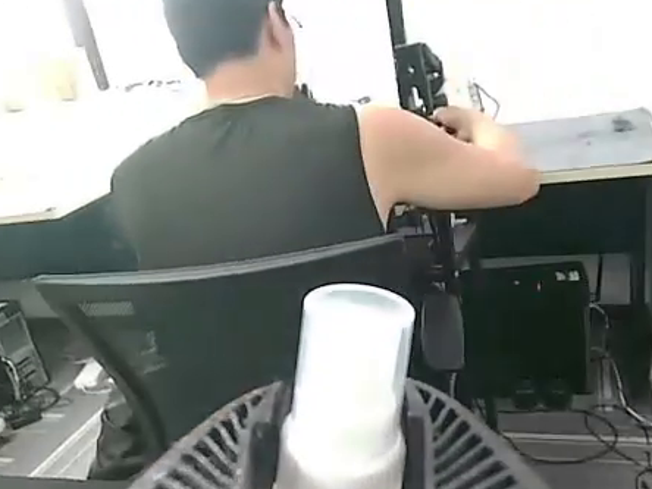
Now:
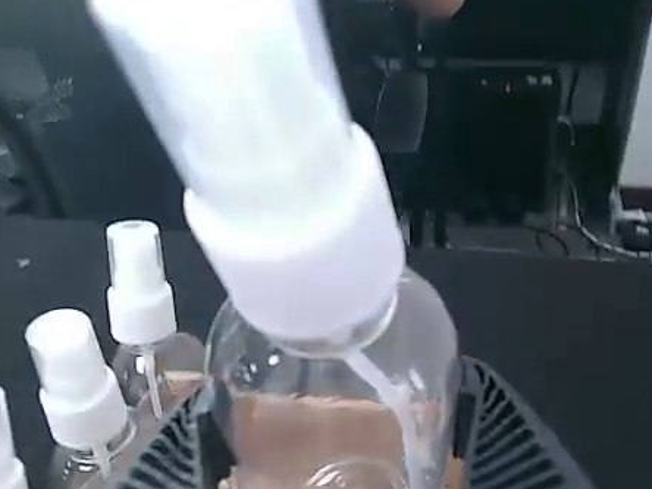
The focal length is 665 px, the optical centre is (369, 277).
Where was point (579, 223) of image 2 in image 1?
[624, 404]
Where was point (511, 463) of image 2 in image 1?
on the gripper
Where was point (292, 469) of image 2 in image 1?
out of view
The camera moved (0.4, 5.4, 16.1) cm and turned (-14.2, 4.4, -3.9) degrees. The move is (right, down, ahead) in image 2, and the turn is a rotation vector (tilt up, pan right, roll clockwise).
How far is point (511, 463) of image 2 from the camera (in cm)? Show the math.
In image 1: it moves with the camera, so can't triangulate
Depth by eye: about 9.8 cm
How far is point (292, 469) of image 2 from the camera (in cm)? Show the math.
In image 1: out of view, so can't triangulate
Depth by eye: about 11.7 cm
